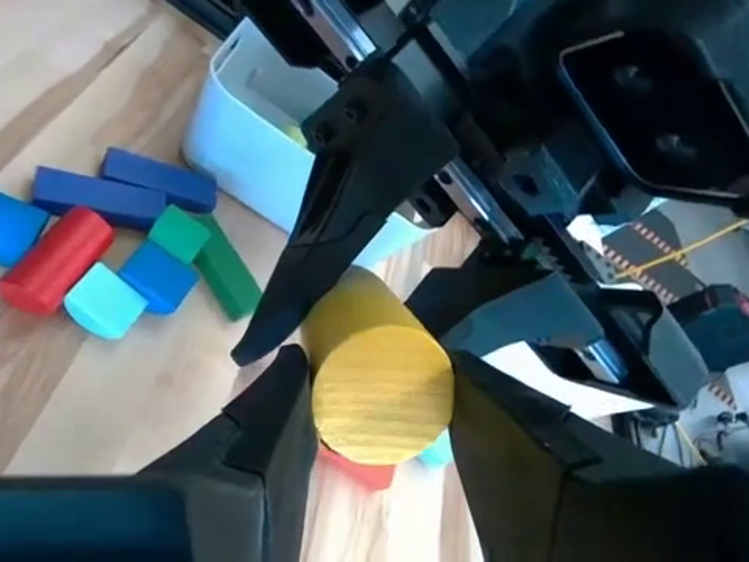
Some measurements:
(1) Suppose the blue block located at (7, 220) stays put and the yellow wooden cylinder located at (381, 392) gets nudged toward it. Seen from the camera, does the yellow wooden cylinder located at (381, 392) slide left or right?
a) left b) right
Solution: a) left
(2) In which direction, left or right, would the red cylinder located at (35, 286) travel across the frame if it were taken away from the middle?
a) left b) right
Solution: a) left
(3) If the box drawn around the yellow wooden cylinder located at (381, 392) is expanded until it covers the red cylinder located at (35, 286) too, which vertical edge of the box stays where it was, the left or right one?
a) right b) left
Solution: a) right
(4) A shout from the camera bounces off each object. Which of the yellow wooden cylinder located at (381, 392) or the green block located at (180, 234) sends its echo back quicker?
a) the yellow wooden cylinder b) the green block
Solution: a) the yellow wooden cylinder
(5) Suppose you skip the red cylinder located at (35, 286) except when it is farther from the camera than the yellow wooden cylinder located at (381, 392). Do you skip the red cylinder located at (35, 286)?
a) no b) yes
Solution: a) no
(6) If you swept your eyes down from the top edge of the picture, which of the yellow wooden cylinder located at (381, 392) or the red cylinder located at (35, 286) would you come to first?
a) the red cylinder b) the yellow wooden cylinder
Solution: a) the red cylinder
